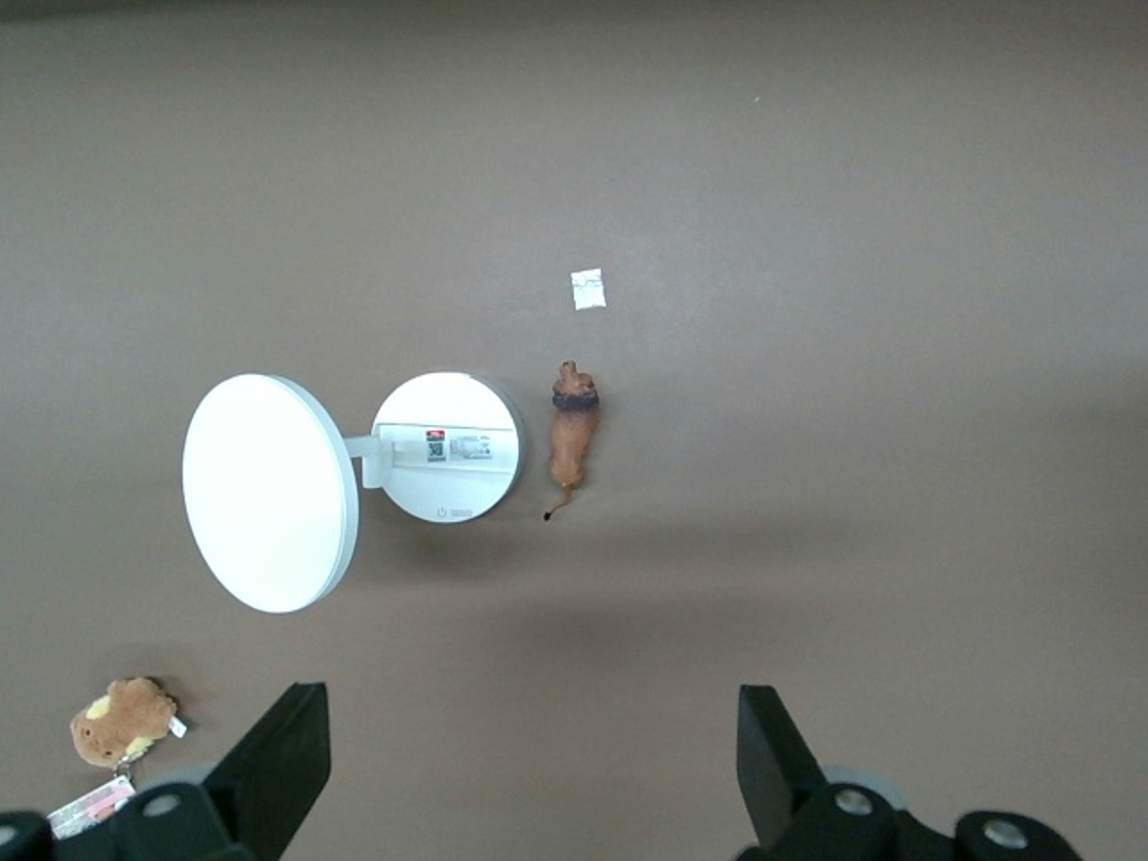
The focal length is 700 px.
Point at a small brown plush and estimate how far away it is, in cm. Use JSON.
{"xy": [122, 720], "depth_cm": 57.4}
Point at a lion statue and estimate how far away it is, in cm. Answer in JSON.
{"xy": [574, 445], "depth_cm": 51.4}
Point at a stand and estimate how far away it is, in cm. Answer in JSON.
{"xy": [445, 449], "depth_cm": 54.6}
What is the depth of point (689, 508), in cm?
55.9
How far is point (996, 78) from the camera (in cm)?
51.7
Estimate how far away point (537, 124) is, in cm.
54.4
